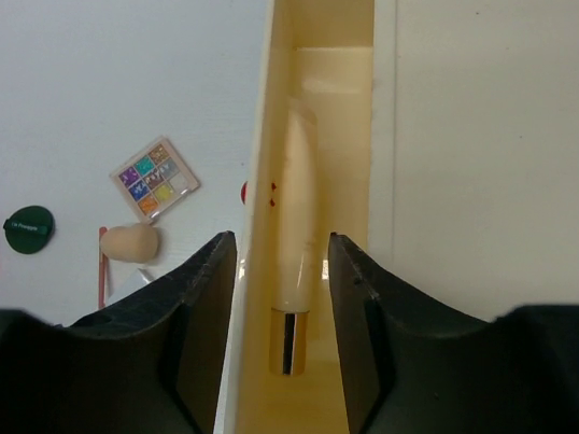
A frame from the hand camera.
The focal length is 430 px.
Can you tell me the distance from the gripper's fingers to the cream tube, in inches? 1.8 inches
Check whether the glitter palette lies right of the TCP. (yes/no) no
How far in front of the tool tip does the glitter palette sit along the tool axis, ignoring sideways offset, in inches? 8.3 inches
